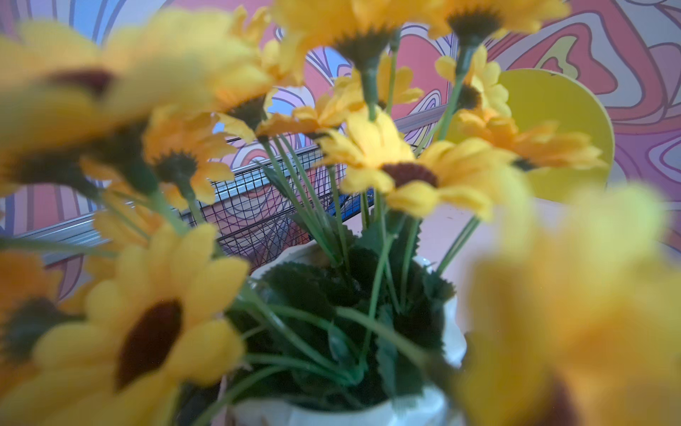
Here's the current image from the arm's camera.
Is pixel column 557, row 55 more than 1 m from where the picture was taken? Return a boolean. False
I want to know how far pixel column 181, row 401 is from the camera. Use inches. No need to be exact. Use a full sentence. The z-distance from the camera to pixel column 181, row 401 is 3 in.
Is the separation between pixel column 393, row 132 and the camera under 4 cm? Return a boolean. False
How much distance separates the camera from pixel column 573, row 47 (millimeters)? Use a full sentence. Pixel column 573, row 47 is at a depth of 509 mm.
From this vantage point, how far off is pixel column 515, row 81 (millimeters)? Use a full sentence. The depth of pixel column 515, row 81 is 278 mm.
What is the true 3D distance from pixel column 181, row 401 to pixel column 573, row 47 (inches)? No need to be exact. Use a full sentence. Measured point to point, pixel column 181, row 401 and pixel column 573, row 47 are 31 in apart.
